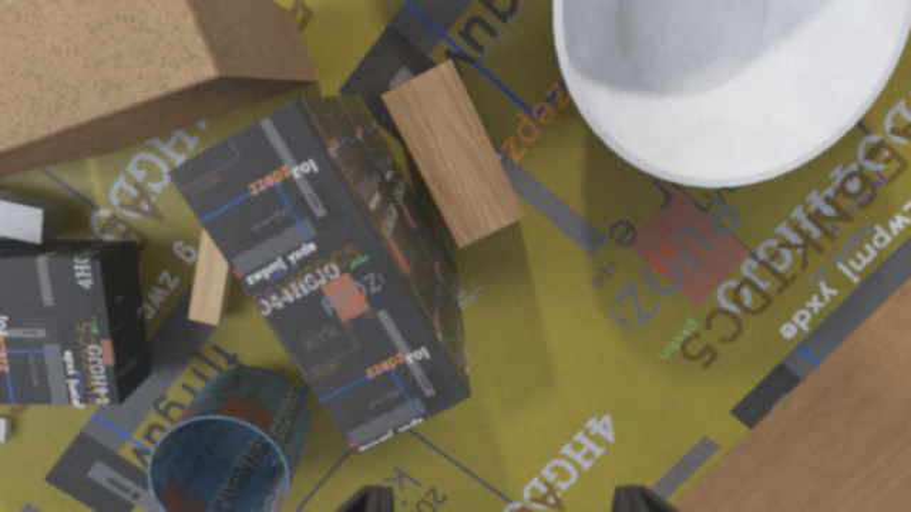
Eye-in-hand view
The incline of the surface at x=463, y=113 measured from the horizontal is 0°.
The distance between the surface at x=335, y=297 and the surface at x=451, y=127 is 0.13 m.
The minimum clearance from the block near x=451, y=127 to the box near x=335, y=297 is 0.01 m.
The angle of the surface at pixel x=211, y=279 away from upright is 90°.
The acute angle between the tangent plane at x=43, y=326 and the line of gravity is 90°.
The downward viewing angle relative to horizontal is 75°.
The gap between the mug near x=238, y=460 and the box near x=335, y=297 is 0.08 m.
